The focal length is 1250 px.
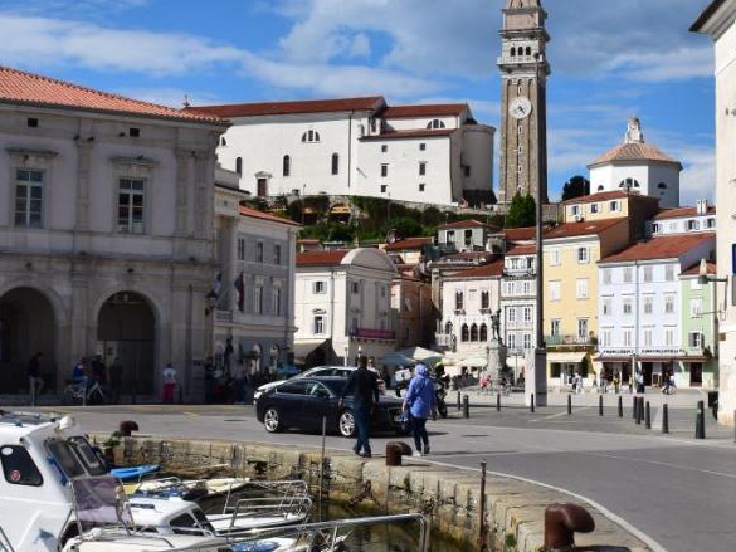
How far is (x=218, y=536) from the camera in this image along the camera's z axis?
14.8m

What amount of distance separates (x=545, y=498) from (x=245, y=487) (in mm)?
10661

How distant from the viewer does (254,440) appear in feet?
94.9

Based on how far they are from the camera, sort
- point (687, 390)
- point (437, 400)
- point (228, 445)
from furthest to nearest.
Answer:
point (687, 390), point (437, 400), point (228, 445)

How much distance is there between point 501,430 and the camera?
3307 cm

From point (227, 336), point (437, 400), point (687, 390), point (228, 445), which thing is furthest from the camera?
point (687, 390)

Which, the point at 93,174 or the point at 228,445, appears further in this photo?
the point at 93,174

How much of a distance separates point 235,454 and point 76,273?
72.8 ft

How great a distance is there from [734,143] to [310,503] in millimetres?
20332

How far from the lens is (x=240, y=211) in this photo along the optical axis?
6912cm

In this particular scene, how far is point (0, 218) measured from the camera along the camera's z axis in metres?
47.8

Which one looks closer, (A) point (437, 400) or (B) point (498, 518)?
(B) point (498, 518)

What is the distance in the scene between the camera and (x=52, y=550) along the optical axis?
14.3 metres

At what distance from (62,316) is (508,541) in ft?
115

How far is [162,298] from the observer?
4949 cm

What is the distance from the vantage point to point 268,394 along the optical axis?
31884 mm

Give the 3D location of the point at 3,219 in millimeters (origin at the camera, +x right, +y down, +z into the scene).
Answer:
(-13617, -2110, 47846)

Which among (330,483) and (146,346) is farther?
(146,346)

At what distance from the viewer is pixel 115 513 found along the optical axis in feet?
50.1

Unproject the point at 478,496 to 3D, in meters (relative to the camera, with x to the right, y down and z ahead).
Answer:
(1.67, 3.32, 18.73)

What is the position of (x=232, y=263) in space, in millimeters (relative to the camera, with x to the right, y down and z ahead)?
(-7209, -662, 67406)

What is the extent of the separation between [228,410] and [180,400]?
669 centimetres

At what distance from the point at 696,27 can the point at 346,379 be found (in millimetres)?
15440
